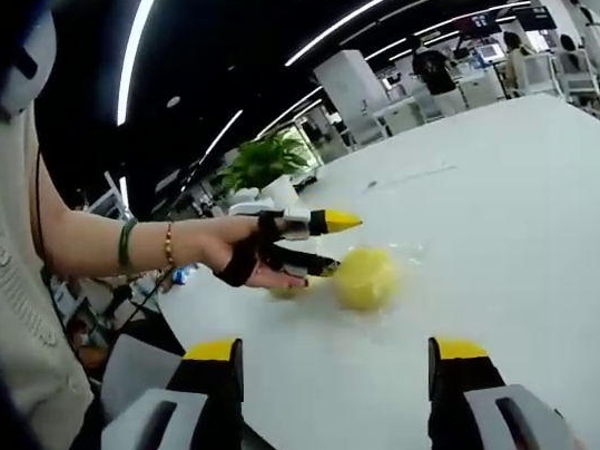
1. Distance of the round yellow block at pixel x=366, y=275 from the lens? Measure in millimeters. Use a full sentence.
The estimated depth of the round yellow block at pixel x=366, y=275 from the camera is 268 millimeters.
2. Does the round yellow block at pixel x=366, y=275 fit in 34 millimeters of space side to side? (yes/no)
No
